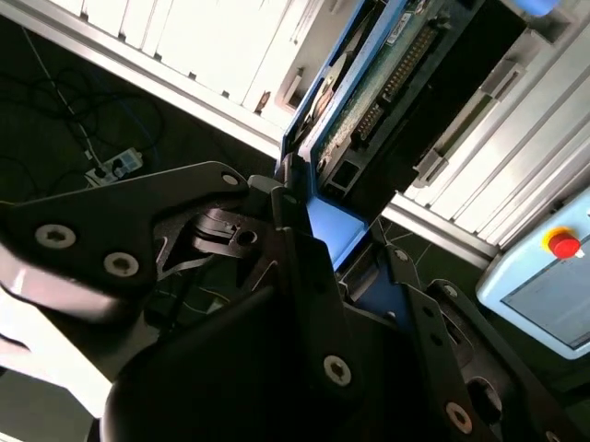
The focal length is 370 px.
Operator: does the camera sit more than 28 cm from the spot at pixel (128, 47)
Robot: yes
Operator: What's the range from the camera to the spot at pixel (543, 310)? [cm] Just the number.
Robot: 49.7
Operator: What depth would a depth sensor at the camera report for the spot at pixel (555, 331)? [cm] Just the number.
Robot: 51.7
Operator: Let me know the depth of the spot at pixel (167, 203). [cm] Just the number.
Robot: 8.8
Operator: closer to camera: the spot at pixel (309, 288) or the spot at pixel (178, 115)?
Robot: spot at pixel (309, 288)
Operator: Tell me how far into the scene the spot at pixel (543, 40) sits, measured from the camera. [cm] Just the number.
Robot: 31.8
